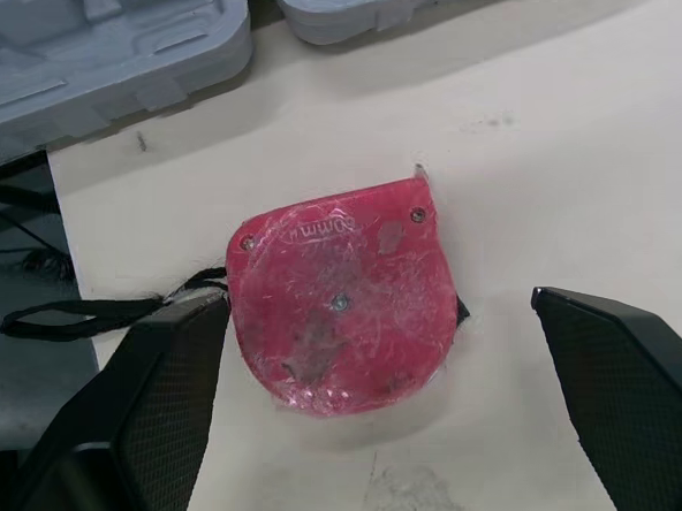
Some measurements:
Range to the spot at x=318, y=504? Answer: About 0.116 metres.
how far apart the black strap seen at x=84, y=318 and the spot at x=20, y=135 Answer: About 0.055 metres.
The scuffed red plastic tape measure seen at x=342, y=296 and the spot at x=568, y=389: distance? Answer: About 0.052 metres.
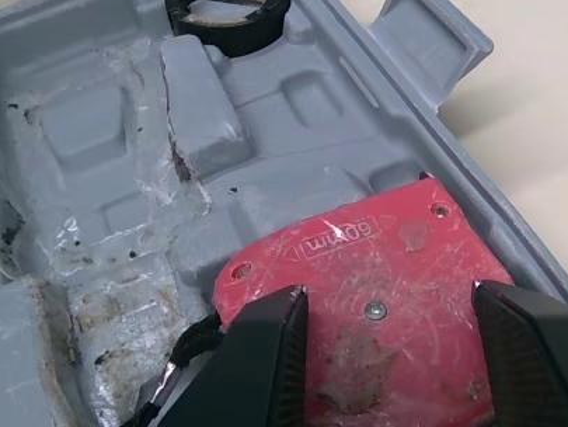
Range to the pink tape measure seen at x=369, y=319? Answer: About 0.101 metres.
how far apart the pink tape measure seen at x=369, y=319 and the spot at x=250, y=18 Answer: About 0.124 metres.
The spot at x=212, y=245 and the spot at x=561, y=339: distance? Answer: About 0.090 metres.
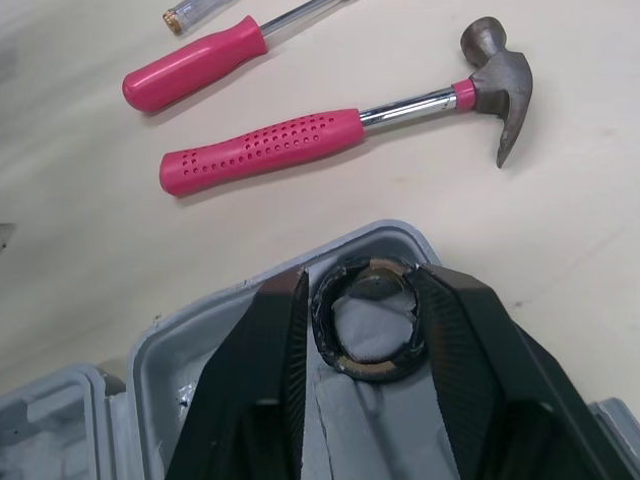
Range to the spot at x=517, y=147? Answer: About 0.177 metres.
how far apart the spot at x=517, y=147 and the spot at x=262, y=60 Answer: About 0.159 metres.
The spot at x=391, y=391 and the spot at x=497, y=82: distance? Answer: About 0.136 metres.
